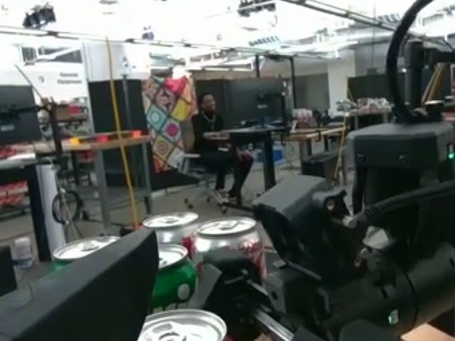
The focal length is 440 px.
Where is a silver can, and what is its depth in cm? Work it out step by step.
Pixel: (229, 232)
Edge pixels: (194, 236), (263, 248)
Span in the image = √((263 - 194)² + (248 - 236)²) = 70 px
Physical span ≈ 6.1 cm
Distance from the camera = focal length × physical span / span in the image = 440 × 6.1 / 70 = 38.3 cm
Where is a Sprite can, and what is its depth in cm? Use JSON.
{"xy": [175, 274], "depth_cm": 30.2}
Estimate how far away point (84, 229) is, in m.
4.057
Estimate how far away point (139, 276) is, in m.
0.096
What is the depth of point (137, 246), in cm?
9.5
